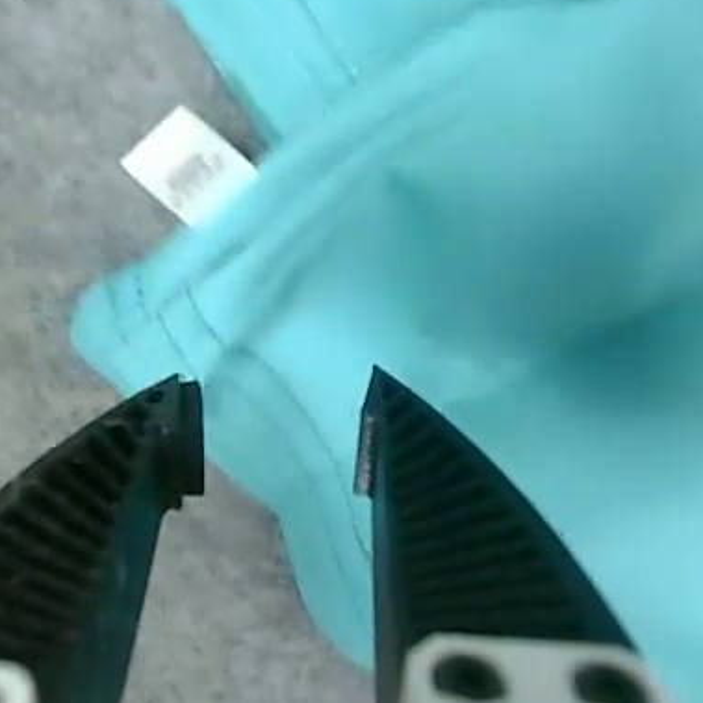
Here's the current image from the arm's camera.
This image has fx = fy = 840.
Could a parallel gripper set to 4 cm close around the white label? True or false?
True
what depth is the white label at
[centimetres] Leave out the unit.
15.1
